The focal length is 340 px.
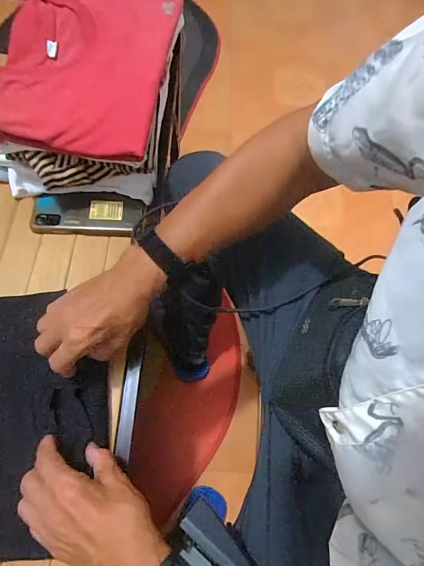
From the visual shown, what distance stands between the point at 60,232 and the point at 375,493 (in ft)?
1.605

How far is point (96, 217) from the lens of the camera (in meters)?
0.512

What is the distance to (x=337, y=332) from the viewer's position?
33.3cm

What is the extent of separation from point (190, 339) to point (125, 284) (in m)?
0.393

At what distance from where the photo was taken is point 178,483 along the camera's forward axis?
0.679 m

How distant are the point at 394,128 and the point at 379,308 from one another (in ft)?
0.427

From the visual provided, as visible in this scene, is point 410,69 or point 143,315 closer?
point 410,69

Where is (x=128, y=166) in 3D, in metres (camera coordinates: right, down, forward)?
(-0.115, -0.157, 0.471)

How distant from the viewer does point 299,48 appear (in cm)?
139.4

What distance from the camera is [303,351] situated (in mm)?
399

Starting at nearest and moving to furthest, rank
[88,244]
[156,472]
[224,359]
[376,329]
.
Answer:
1. [376,329]
2. [88,244]
3. [156,472]
4. [224,359]

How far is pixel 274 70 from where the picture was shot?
1.320 meters

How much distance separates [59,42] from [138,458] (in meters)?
0.736

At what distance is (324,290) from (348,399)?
18.4cm

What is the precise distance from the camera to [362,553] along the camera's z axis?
0.980 feet

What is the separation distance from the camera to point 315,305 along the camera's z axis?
42.3 cm

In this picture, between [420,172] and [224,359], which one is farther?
[224,359]

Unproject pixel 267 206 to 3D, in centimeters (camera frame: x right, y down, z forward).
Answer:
(5.5, -7.6, 35.0)

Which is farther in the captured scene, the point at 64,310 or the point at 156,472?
the point at 156,472

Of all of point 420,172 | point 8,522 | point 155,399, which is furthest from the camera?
point 155,399

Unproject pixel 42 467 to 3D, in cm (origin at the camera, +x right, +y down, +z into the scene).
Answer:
(-16.0, 17.4, 30.4)

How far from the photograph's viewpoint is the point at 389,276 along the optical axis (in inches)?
8.88

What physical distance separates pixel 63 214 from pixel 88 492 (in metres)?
0.382
